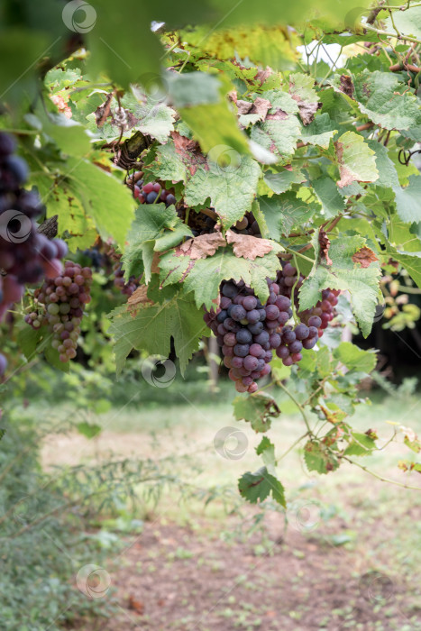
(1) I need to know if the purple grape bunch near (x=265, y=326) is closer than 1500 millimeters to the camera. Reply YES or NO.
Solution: YES
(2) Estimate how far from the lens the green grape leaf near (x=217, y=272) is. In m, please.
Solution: About 0.888 meters from the camera.
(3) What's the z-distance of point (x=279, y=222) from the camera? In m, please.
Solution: It's 0.955 meters away.
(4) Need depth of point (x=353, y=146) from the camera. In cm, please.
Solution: Around 96.9 centimeters.
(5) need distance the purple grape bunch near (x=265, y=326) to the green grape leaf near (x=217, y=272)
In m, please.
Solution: Straight line: 0.132 meters.
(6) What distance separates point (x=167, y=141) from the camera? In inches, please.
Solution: Somewhere near 36.0 inches.
